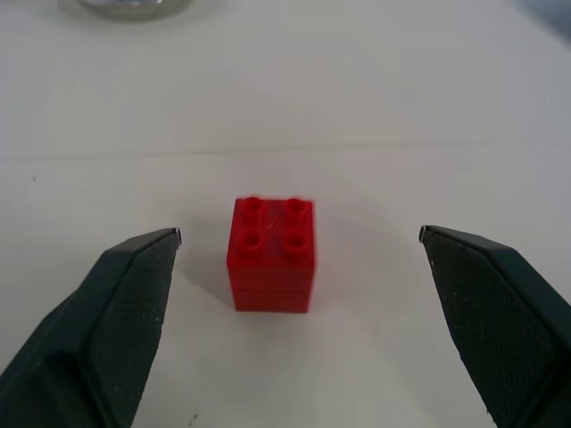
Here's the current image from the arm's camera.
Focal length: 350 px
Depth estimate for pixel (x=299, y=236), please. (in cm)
12.9 cm
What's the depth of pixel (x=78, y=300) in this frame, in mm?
62 mm
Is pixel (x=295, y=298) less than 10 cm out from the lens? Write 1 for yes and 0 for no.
0
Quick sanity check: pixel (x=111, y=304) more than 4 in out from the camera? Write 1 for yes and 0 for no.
0
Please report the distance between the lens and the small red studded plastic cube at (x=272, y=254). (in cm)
12.8 cm
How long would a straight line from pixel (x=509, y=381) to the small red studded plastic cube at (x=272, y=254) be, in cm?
7.9 cm
